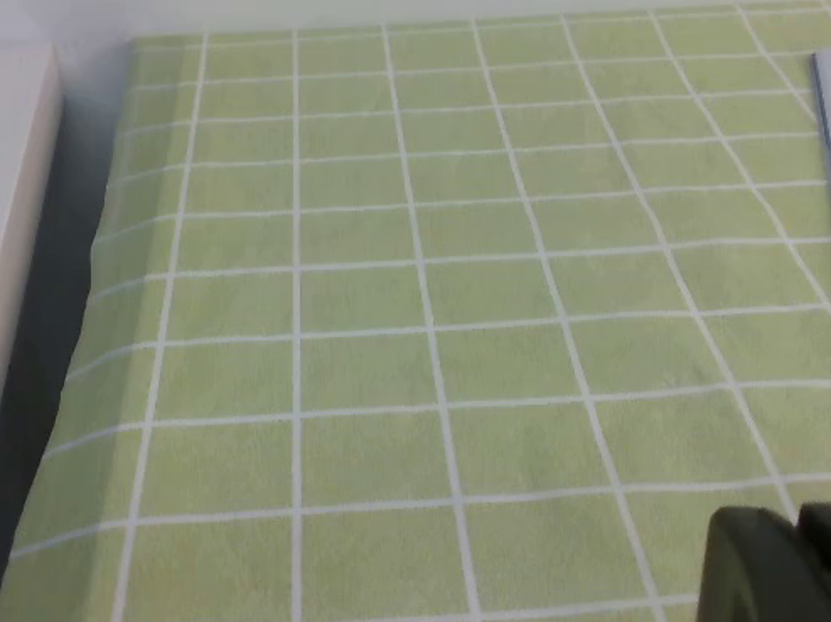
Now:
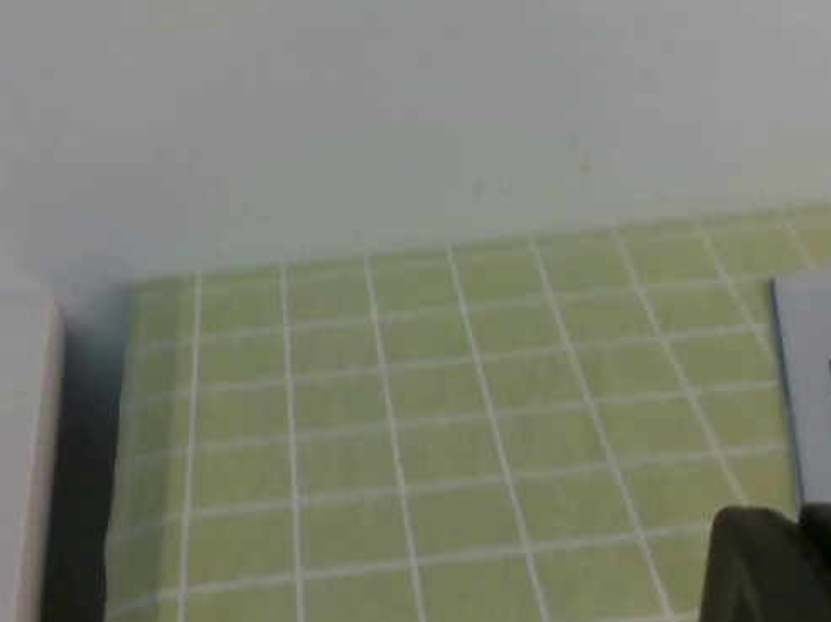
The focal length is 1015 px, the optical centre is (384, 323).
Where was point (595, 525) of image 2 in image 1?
[618, 231]
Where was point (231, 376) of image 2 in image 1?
[235, 110]
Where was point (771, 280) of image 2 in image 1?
[812, 55]
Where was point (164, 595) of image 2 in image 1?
[150, 271]
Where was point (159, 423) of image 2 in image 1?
[155, 142]
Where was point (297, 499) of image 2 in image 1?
[298, 204]
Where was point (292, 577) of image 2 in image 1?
[289, 262]
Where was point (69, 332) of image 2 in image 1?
[68, 97]
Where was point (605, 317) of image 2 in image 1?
[636, 77]
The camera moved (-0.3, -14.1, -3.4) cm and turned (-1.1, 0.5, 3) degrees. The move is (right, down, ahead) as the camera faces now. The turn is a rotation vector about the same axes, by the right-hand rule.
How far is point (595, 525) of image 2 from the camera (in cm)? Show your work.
Match in image 1: (618, 231)
Lens distortion: small
With the camera's turn undone = (618, 231) rotated by (1.1, -0.5, -3) degrees = (604, 200)
Disparity in y = 200 - 525 = -325 px
Pixels from centre = 200 - 323 = -123 px
Depth = (focal length × move down - pixels from centre × move ahead) / disparity = (1015 × (-14.1) - (-123) × (-3.4)) / (-325) = (-14311.5 - 418.2) / (-325) = -14729.7 / (-325) = 45.3 cm
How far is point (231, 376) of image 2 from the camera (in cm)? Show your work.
Match in image 1: (235, 110)
Lens distortion: small
With the camera's turn undone = (235, 110) rotated by (1.1, -0.5, -3) degrees = (214, 98)
Disparity in y = 98 - 376 = -278 px
Pixels from centre = 98 - 323 = -225 px
Depth = (focal length × move down - pixels from centre × move ahead) / disparity = (1015 × (-14.1) - (-225) × (-3.4)) / (-278) = (-14311.5 - 765) / (-278) = -15076.5 / (-278) = 54.2 cm
